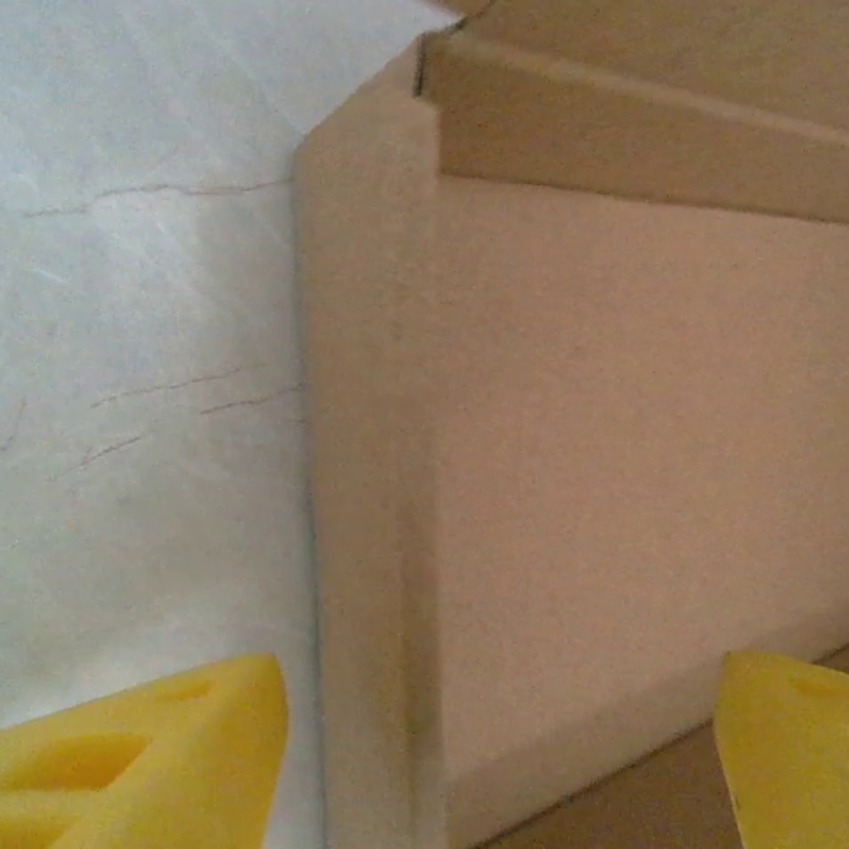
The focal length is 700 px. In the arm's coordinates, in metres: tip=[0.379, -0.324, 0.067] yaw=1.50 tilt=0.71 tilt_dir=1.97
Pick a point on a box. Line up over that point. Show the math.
Box: pixel (678, 287)
Spot straight below the gripper: (359, 596)
Offset right in the image ≈ 0.078 m
Offset up in the image ≈ 0.057 m
Image right, in the arm's axes = (cos(yaw), sin(yaw)) = (cos(1.50), sin(1.50)) = (0.071, 0.997)
Image up, in the arm's axes = (-sin(yaw), cos(yaw)) = (-0.997, 0.071)
Move = offset right × image right + offset up × image up = 0.078 × (0.071, 0.997) + 0.057 × (-0.997, 0.071) = (-0.051, 0.082) m
Target = tip + move = (0.379, -0.324) + (-0.051, 0.082) = (0.328, -0.242) m
Length of the move = √((-0.051)² + 0.082²) = 0.097 m
Lined up before the move (within 0.02 m)? 0.097 ≥ 0.02, so no
